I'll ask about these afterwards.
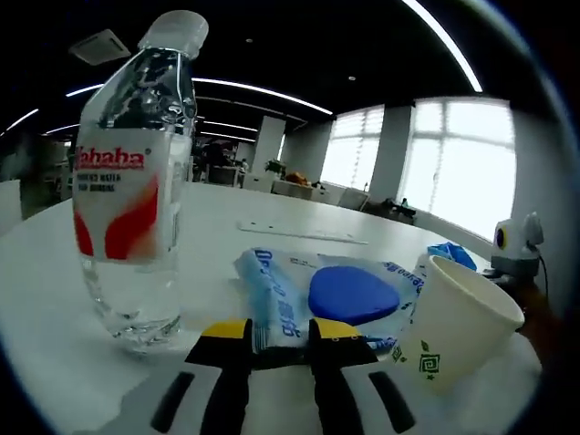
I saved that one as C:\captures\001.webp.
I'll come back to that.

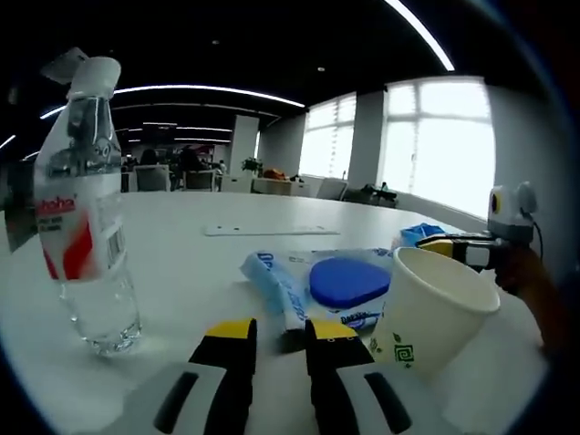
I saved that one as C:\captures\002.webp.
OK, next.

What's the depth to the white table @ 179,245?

~10.0 inches

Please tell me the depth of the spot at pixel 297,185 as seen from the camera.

~137.1 inches

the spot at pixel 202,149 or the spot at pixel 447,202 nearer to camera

the spot at pixel 447,202

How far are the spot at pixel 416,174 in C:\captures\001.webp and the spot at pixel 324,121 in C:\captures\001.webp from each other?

~139.3 inches

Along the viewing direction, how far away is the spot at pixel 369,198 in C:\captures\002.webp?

~91.7 inches

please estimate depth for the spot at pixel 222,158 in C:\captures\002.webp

~217.9 inches

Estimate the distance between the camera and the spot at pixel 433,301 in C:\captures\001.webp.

~2.7 inches

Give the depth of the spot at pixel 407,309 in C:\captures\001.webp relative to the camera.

~6.2 inches

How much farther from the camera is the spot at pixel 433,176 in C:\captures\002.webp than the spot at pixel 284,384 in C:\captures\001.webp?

71.4 inches

